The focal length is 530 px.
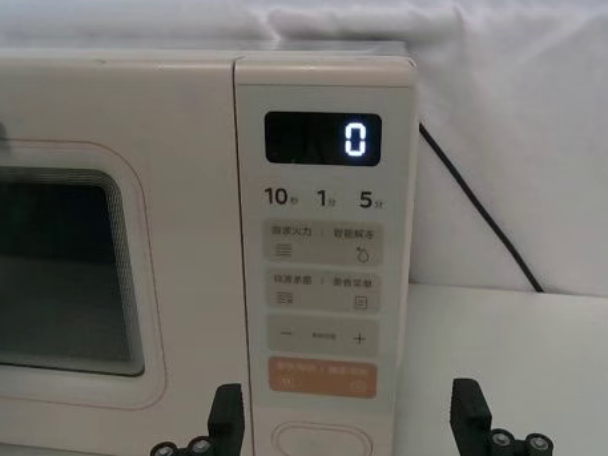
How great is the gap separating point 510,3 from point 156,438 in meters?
0.439

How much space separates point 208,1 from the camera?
1.617 feet

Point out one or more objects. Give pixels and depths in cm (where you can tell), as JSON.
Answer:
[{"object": "button", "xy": [325, 443], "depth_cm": 29.3}, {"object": "white cloth-covered backdrop", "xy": [590, 129], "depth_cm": 46.8}, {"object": "orange rectangular key", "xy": [325, 376], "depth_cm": 27.6}, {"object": "dark cable", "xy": [483, 213]}, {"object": "control panel", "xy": [325, 301], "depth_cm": 25.9}]

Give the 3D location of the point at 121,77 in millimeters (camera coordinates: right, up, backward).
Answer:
(-81, 67, -235)

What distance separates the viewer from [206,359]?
0.942ft

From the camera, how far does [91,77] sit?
0.237m

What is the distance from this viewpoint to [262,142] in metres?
0.235

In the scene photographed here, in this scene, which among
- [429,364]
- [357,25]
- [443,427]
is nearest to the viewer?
[443,427]

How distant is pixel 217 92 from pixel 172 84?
0.021m

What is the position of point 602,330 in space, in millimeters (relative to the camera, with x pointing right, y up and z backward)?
(277, -95, -475)

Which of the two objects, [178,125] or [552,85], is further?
[552,85]

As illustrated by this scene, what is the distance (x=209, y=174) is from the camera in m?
0.246

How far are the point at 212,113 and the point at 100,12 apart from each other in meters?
0.360

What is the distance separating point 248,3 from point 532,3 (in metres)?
0.254

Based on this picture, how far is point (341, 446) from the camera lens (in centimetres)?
29.2

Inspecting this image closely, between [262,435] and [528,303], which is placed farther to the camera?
[528,303]

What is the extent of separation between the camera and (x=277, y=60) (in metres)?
0.227

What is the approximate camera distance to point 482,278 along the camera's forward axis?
0.551 metres
